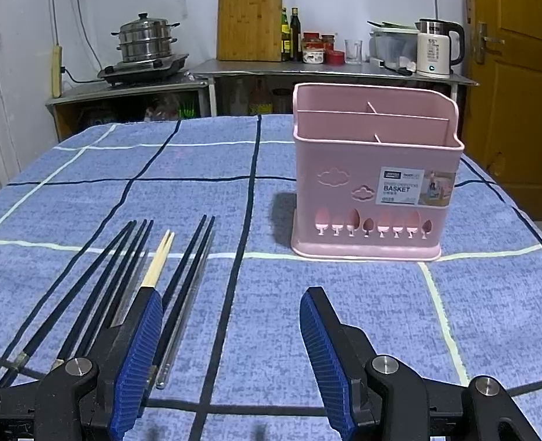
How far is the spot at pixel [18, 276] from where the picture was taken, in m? 0.291 m
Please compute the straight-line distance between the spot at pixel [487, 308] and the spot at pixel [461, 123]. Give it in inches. 58.4 in
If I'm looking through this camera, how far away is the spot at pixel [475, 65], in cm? 128.5 cm
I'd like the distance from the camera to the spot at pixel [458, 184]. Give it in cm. 44.1 cm
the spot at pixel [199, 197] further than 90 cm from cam no
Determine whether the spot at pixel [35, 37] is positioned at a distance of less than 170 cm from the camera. yes
